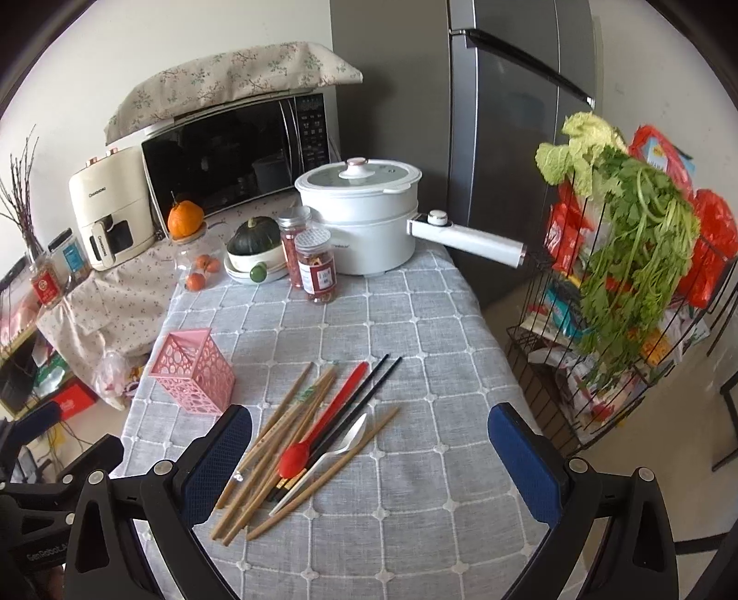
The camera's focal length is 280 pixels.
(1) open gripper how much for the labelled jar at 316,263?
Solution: Looks like 5.7 cm.
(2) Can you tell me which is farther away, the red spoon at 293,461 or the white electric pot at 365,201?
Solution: The white electric pot is the more distant one.
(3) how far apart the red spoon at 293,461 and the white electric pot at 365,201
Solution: It's about 37.4 cm.
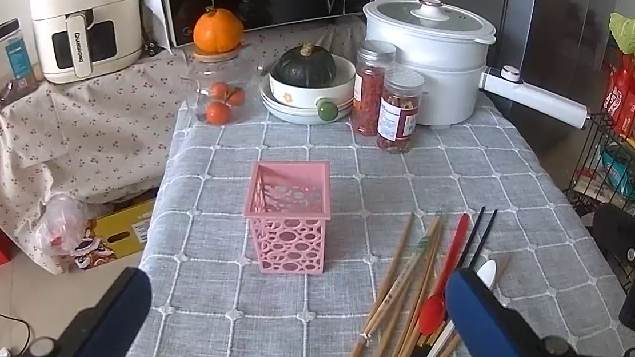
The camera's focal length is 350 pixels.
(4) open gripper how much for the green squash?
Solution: Looks like 9.9 cm.
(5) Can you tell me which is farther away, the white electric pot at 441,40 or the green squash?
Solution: The green squash is the more distant one.
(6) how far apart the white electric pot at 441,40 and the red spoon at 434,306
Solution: It's about 36.3 cm.
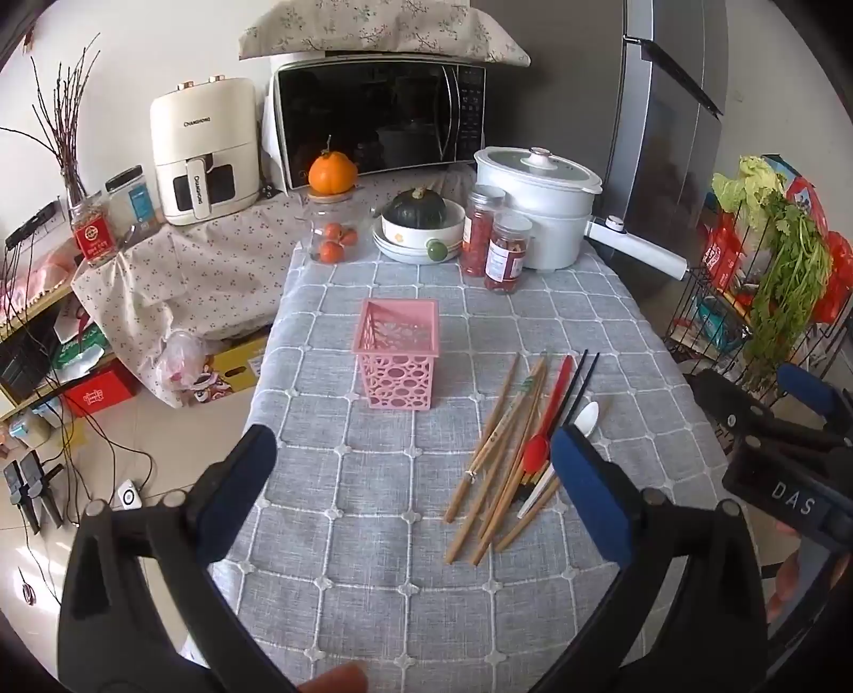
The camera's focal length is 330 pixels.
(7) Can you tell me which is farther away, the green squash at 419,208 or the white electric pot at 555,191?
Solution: The green squash is the more distant one.
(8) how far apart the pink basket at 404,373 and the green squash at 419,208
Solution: It's about 32.5 cm.
